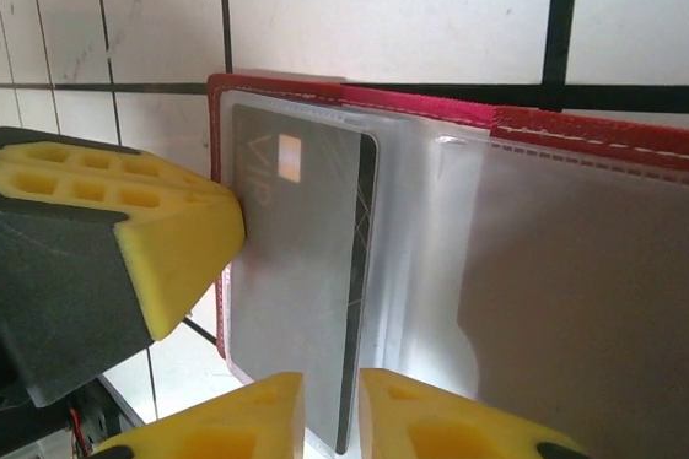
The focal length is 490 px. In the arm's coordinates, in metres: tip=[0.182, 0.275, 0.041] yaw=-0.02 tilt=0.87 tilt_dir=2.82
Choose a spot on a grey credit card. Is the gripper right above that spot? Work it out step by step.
Grey credit card: pixel (302, 183)
Going straight down, the gripper lands at: (401, 357)
Gap right in the image ≈ -0.029 m
Gap up in the image ≈ 0.035 m
Image right, in the arm's axes = (cos(yaw), sin(yaw)) = (cos(-0.02), sin(-0.02)) = (1.000, -0.020)
Image up, in the arm's axes = (-sin(yaw), cos(yaw)) = (0.020, 1.000)
Move = gap right × image right + gap up × image up = -0.029 × (1.000, -0.020) + 0.035 × (0.020, 1.000) = (-0.028, 0.036) m
Target = tip + move = (0.182, 0.275) + (-0.028, 0.036) = (0.154, 0.311) m
Length of the move = √((-0.028)² + 0.036²) = 0.046 m
Lined up (within 0.02 m)? 0.046 ≥ 0.02, so no
